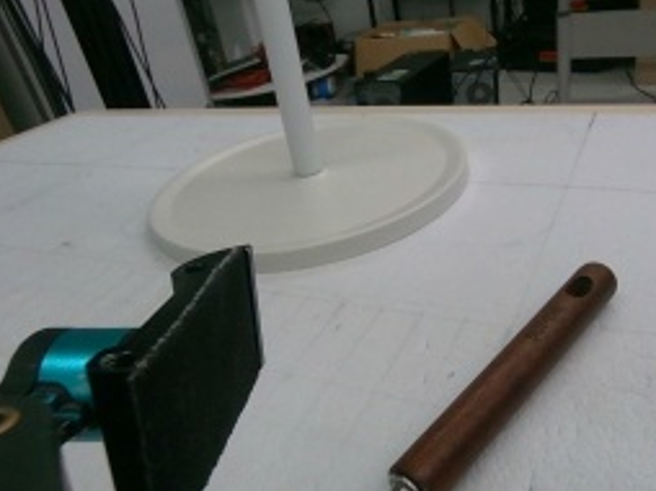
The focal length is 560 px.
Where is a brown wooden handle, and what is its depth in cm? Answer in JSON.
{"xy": [435, 463], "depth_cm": 16.2}
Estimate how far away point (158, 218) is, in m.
0.341
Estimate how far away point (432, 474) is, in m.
0.160
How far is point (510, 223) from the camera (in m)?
0.301
